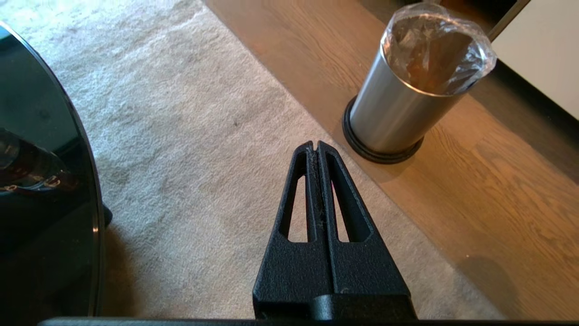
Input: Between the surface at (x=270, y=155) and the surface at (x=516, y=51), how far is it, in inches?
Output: 27.0 in
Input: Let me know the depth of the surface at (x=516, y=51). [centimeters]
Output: 74.6 cm
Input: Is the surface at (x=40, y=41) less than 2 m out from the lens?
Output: yep
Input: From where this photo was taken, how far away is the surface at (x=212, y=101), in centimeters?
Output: 84.8 cm
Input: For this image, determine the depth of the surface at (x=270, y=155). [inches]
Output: 31.3 in
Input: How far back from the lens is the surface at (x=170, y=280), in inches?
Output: 26.9 in
